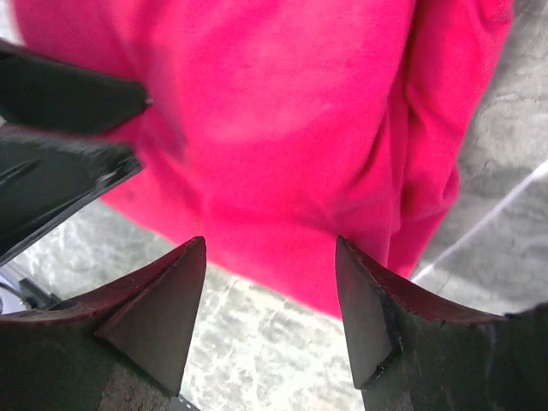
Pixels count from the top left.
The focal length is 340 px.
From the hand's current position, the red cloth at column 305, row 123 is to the right.
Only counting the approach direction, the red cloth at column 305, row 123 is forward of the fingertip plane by 1.4 cm.
